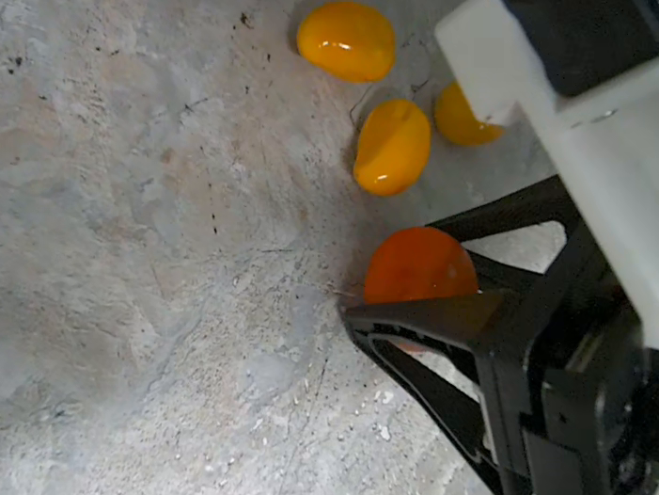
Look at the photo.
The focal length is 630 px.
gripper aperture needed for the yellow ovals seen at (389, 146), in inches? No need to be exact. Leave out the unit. 1
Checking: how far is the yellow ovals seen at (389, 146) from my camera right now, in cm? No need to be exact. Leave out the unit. 23
